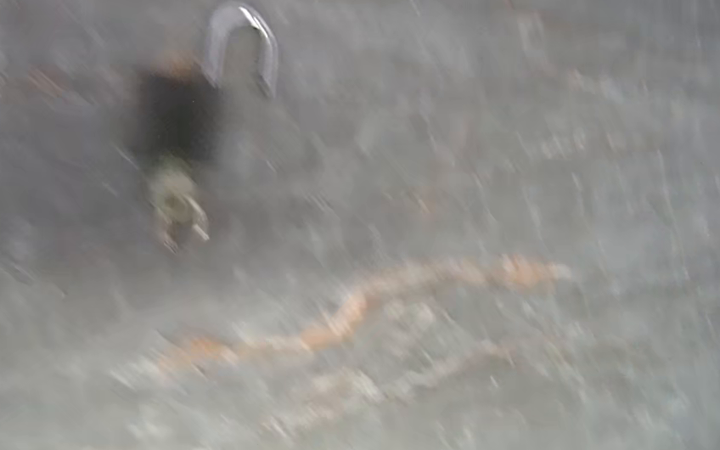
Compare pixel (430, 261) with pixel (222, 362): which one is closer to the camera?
Pixel (222, 362)
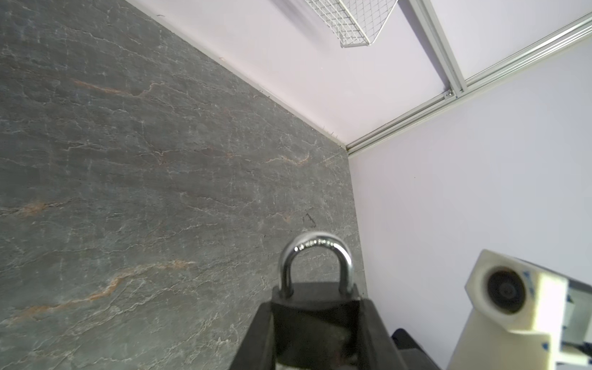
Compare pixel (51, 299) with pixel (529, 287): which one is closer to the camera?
Pixel (529, 287)
